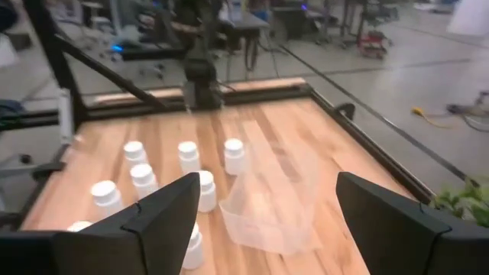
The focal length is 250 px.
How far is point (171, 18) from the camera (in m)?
0.478
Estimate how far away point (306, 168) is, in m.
0.557
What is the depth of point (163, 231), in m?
0.070
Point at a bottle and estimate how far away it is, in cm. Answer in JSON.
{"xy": [141, 173], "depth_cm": 43.9}
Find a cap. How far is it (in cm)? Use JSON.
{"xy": [104, 189], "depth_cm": 40.5}
